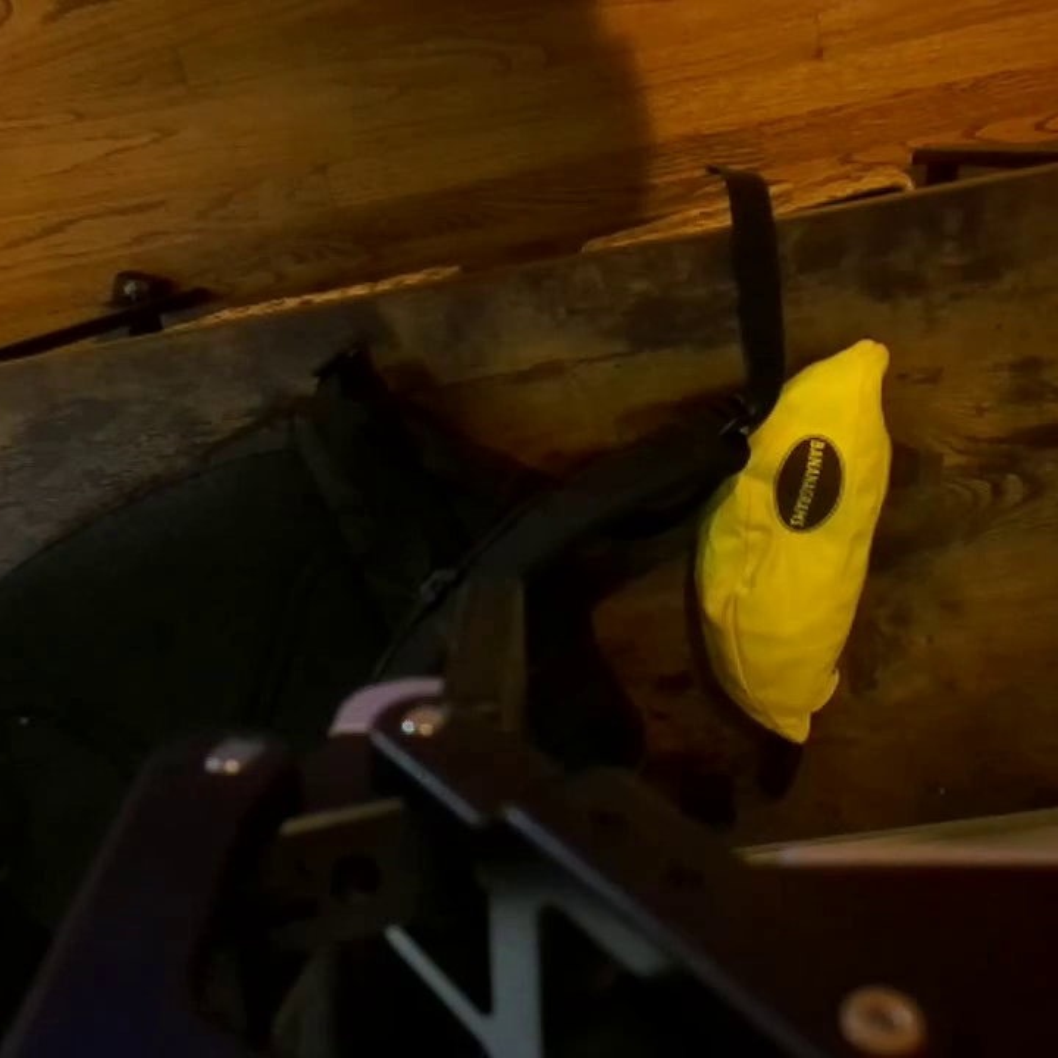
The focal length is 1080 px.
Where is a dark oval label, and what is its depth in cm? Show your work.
Location: (810, 475)
Edge pixels: (808, 437), (808, 529)
Apparent span = 529 - 437 = 92 px
Real span ~ 4.5 cm
Distance = focal length * real span / apparent span = 1080 * 4.5 / 92 = 52.8 cm
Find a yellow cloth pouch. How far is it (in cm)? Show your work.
Location: (783, 545)
Edge pixels: (744, 707), (832, 357)
Apparent span = sqrt((832 - 744)**2 + (707 - 357)**2) = 361 px
Real span ~ 18.2 cm
Distance = focal length * real span / apparent span = 1080 * 18.2 / 361 = 54.4 cm
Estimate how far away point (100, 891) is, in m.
0.088
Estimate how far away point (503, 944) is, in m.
0.099
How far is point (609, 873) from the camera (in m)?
0.084
